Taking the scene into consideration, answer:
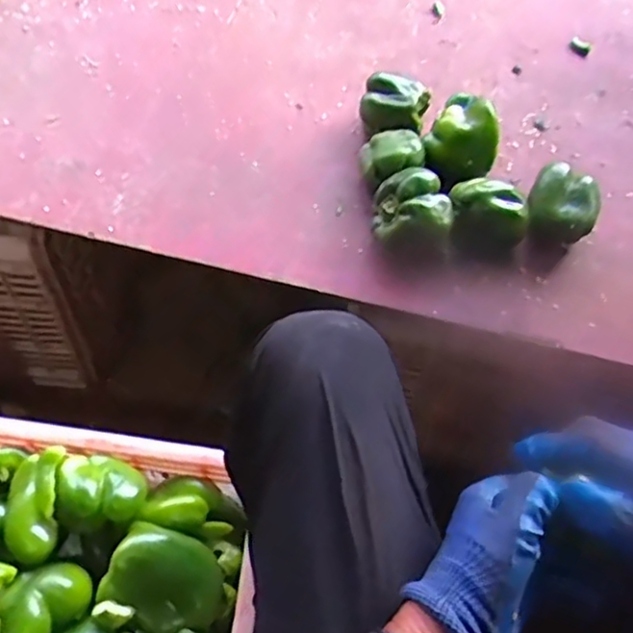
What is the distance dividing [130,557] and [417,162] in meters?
0.447

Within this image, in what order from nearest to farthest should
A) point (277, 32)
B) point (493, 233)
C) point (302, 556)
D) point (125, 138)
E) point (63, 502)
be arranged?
point (302, 556) < point (63, 502) < point (493, 233) < point (125, 138) < point (277, 32)

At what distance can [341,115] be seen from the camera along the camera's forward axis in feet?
2.510

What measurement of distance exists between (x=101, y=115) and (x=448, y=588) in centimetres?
60.5

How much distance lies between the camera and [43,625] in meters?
0.502

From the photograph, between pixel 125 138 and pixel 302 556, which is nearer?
pixel 302 556

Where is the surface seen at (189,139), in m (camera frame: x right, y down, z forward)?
(-0.140, -0.194, 0.721)

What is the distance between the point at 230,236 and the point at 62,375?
0.376 meters

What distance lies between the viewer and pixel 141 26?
2.703 feet

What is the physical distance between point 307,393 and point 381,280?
218mm

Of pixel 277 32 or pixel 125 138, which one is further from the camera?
pixel 277 32

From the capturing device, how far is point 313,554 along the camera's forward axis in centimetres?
40.9

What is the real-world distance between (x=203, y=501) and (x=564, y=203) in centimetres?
44.2

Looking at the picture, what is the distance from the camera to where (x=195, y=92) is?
766mm

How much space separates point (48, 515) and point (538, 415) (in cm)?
49.7

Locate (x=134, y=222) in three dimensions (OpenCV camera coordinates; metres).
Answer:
(-0.181, -0.093, 0.653)

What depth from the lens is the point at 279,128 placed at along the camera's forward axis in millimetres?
727

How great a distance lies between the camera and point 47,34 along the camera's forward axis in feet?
2.639

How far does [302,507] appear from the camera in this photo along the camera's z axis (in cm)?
42.0

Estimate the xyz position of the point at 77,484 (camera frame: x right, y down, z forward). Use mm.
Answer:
(-204, 143, 561)

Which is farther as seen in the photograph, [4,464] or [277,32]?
[277,32]

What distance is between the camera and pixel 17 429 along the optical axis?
60.4cm

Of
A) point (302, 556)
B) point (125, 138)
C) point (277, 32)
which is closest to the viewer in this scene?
point (302, 556)
